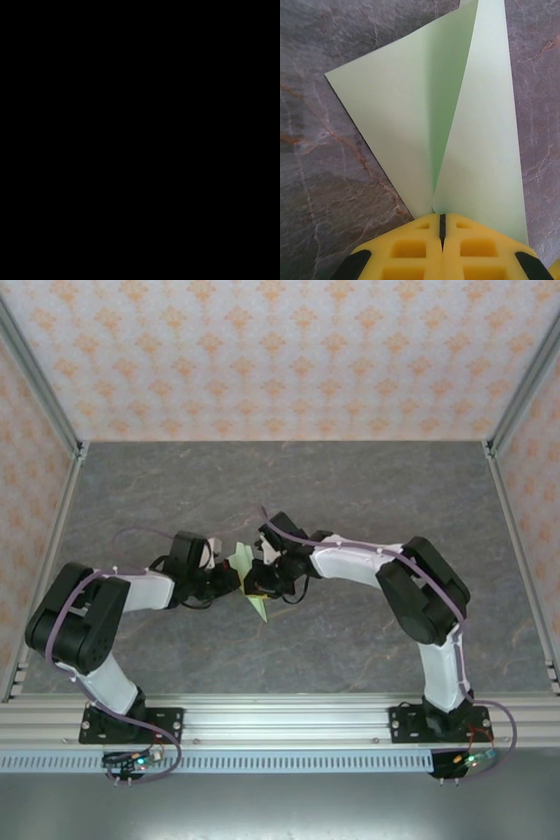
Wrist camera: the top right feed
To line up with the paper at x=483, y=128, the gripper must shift right.
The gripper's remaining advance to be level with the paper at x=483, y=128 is 3.1 cm.
